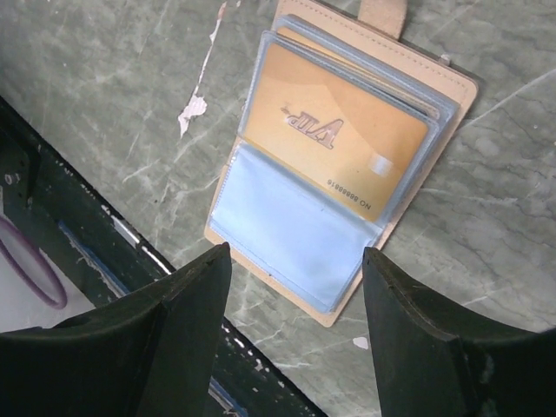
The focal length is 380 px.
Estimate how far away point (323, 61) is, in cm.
17.1
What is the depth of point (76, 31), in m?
0.268
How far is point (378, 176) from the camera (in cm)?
17.4
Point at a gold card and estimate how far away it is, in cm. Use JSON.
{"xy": [341, 138], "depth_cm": 17.7}
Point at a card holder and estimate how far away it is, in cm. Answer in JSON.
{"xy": [298, 234], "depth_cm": 21.1}
